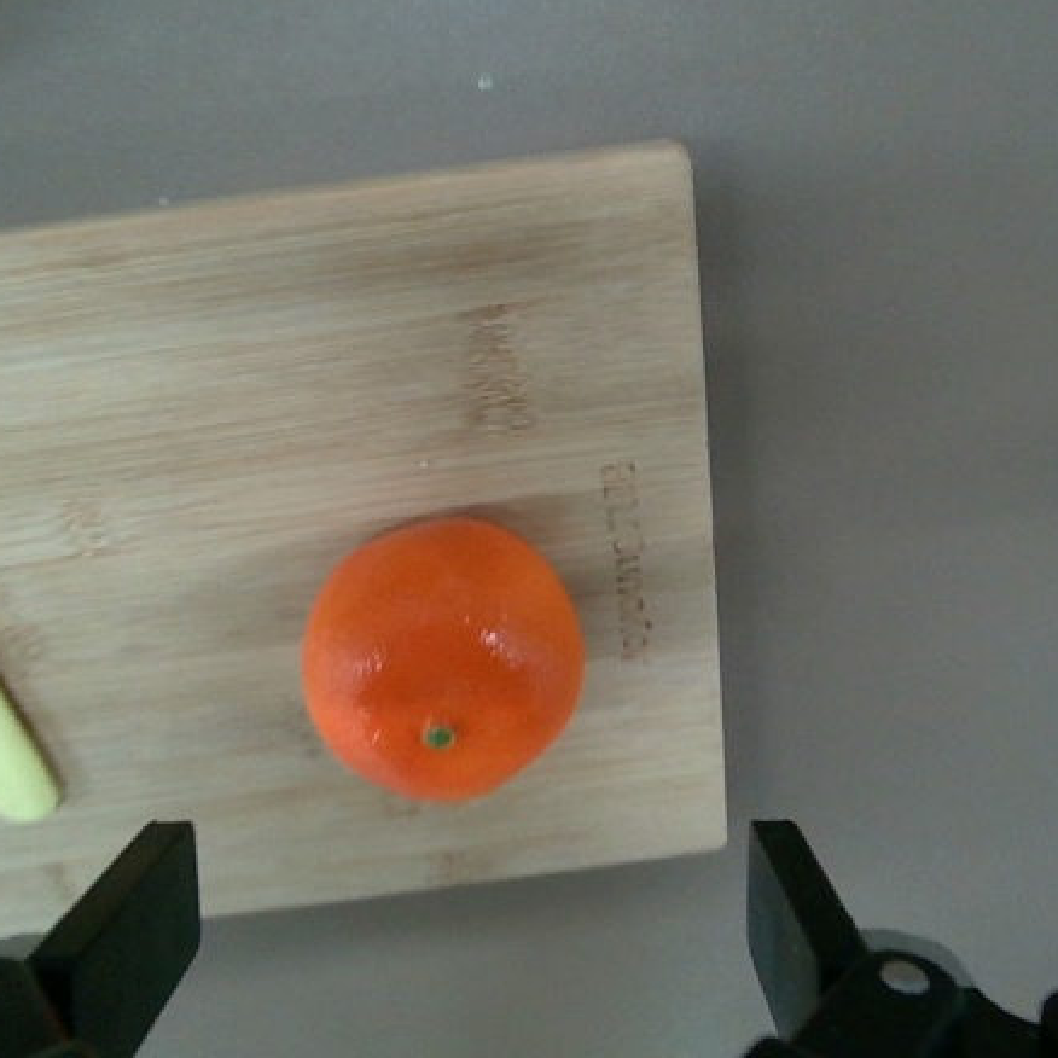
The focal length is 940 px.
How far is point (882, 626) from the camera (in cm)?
31.2
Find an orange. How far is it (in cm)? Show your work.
Pixel: (443, 648)
Endpoints: (322, 737), (559, 579)
Size in pixels = √((559 − 322)² + (737 − 579)²) = 285 px
Physical size ≈ 7.3 cm
Distance = focal length × physical size ÷ size in pixels = 940 × 7.3 ÷ 285 = 24.1 cm
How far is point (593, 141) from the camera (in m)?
0.244
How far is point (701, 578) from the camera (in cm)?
28.6
